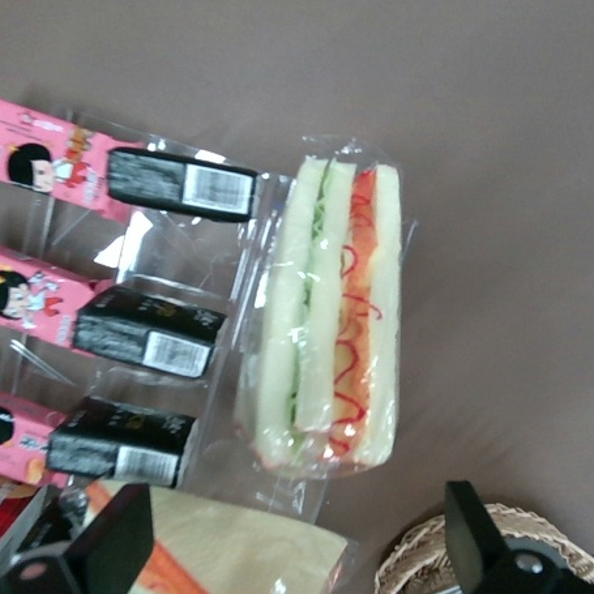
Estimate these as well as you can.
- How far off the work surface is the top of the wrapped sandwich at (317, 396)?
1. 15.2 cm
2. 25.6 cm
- 2
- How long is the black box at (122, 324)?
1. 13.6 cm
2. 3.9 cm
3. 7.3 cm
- 3
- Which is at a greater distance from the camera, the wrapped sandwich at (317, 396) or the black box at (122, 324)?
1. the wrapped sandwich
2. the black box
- 2
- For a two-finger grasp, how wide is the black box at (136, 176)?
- 2.7 cm
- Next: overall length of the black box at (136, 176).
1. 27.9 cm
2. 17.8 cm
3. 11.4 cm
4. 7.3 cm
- 4
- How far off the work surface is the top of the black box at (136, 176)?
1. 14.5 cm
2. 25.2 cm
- 1
